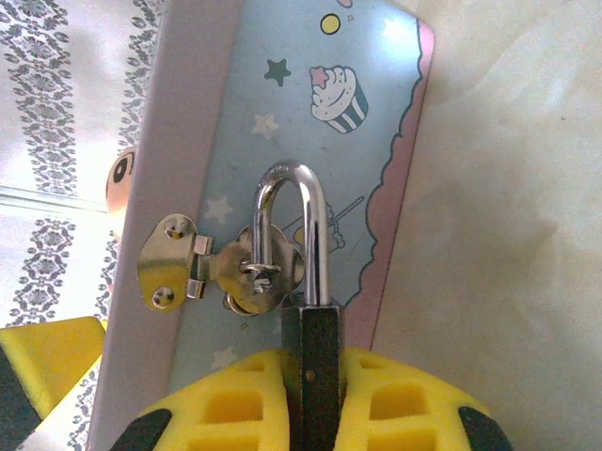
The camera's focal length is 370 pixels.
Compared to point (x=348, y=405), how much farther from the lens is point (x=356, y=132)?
39 millimetres.

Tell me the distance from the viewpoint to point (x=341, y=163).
103 millimetres.

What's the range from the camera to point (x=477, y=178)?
90 millimetres.

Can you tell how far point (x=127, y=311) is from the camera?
88 millimetres.

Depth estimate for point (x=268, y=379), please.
74 millimetres.

